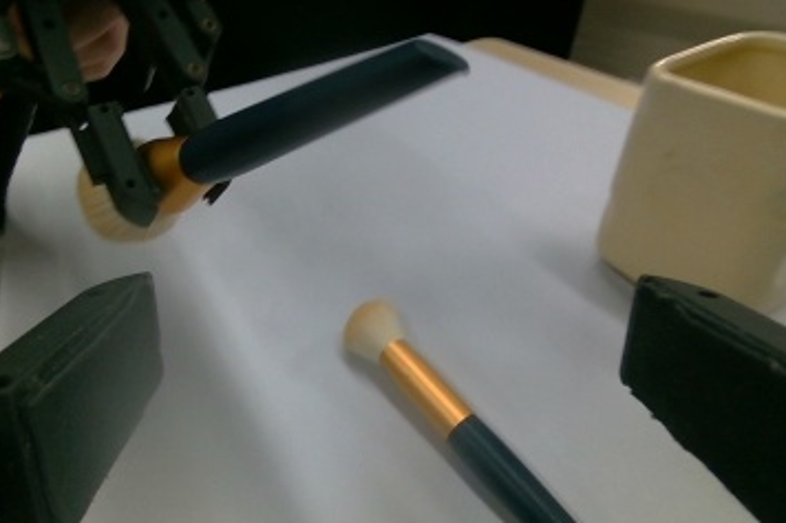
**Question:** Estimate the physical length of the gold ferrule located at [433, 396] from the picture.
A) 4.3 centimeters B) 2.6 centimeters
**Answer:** A) 4.3 centimeters

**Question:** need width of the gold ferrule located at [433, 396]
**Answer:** 1.5 centimeters

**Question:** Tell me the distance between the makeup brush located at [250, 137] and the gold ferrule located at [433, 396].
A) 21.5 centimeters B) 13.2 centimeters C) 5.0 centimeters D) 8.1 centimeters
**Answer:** B) 13.2 centimeters

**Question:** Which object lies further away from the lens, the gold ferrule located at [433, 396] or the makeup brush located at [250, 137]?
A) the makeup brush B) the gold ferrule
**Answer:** B) the gold ferrule

